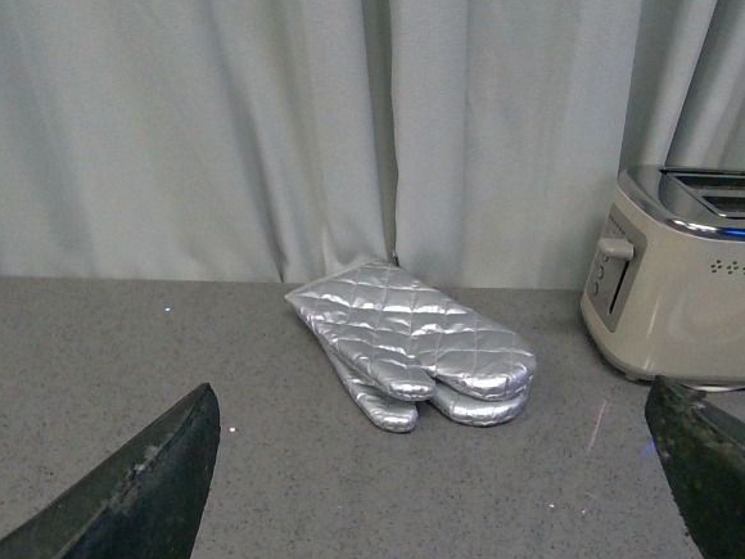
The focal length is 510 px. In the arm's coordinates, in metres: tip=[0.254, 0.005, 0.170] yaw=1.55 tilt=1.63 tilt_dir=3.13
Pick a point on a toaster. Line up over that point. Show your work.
Toaster: pixel (700, 282)
Spot straight below the gripper: below the picture
Gap right in the picture ≈ 0.278 m
Gap up in the picture ≈ 0.328 m
Picture right, in the arm's axes = (cos(yaw), sin(yaw)) = (cos(1.55), sin(1.55)) = (0.021, 1.000)
Picture up, in the arm's axes = (-sin(yaw), cos(yaw)) = (-1.000, 0.021)
Move = gap right × picture right + gap up × picture up = 0.278 × (0.021, 1.000) + 0.328 × (-1.000, 0.021) = (-0.322, 0.285) m
Target = tip + move = (0.254, 0.005) + (-0.322, 0.285) = (-0.068, 0.290) m
Distance to move = √((-0.322)² + 0.285²) = 0.430 m
Lined up before moving (within 0.02 m)? 0.430 ≥ 0.02, so no
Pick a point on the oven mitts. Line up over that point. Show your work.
Oven mitts: pixel (419, 345)
Spot straight below the gripper: below the picture
Gap right in the picture ≈ 0.037 m
Gap up in the picture ≈ 0.371 m
Picture right, in the arm's axes = (cos(yaw), sin(yaw)) = (cos(1.55), sin(1.55)) = (0.021, 1.000)
Picture up, in the arm's axes = (-sin(yaw), cos(yaw)) = (-1.000, 0.021)
Move = gap right × picture right + gap up × picture up = 0.037 × (0.021, 1.000) + 0.371 × (-1.000, 0.021) = (-0.370, 0.045) m
Target = tip + move = (0.254, 0.005) + (-0.370, 0.045) = (-0.116, 0.050) m
Distance to move = √((-0.370)² + 0.045²) = 0.373 m
Lined up before moving (within 0.02 m)? 0.373 ≥ 0.02, so no
